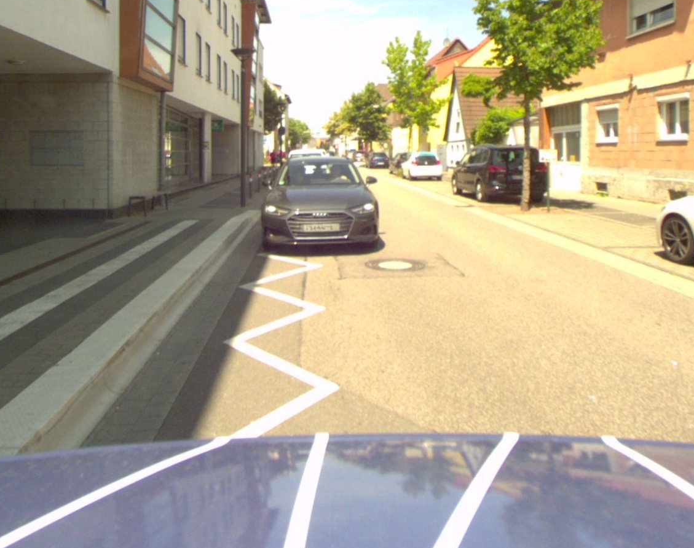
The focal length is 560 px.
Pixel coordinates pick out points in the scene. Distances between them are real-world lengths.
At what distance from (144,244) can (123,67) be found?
424 cm

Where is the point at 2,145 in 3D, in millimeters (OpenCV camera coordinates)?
(-7010, -2583, 10785)

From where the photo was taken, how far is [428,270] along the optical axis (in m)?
8.09

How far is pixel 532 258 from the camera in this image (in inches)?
358

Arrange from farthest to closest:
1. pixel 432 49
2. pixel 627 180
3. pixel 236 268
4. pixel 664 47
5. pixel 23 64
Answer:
pixel 432 49 > pixel 627 180 > pixel 664 47 > pixel 23 64 > pixel 236 268

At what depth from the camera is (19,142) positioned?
10791mm

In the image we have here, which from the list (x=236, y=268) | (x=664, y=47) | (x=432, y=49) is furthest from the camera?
(x=432, y=49)

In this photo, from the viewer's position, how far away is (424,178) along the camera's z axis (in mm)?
27726

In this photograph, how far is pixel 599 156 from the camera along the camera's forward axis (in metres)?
18.3

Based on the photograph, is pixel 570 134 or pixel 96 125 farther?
pixel 570 134

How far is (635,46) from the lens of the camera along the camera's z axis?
51.2 feet

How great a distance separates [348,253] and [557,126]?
51.0 ft

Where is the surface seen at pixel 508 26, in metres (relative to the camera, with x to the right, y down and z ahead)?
(3.92, -5.98, 12.82)

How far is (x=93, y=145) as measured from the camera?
10.9 m

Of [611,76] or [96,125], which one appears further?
[611,76]

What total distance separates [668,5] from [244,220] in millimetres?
12434

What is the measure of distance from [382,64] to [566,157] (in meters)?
13.7

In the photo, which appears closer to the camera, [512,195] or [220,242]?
[220,242]

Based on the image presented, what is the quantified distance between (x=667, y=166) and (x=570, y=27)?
5136mm

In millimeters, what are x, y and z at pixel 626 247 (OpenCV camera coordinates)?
(4881, -523, 10157)

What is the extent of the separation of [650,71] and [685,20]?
178 centimetres

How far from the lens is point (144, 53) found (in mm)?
11000

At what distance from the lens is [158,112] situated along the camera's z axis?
45.6 feet
